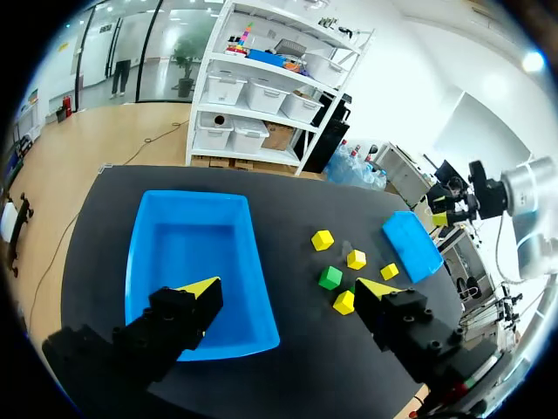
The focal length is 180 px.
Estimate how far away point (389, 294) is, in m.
0.074
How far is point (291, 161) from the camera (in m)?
1.767
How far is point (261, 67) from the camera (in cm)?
100.1
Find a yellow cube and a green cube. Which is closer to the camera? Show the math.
Yellow cube: at (323, 239), depth ≈ 36.2 cm
Green cube: at (330, 278), depth ≈ 30.1 cm
Compare the depths: 30.1 < 36.2
Answer: green cube
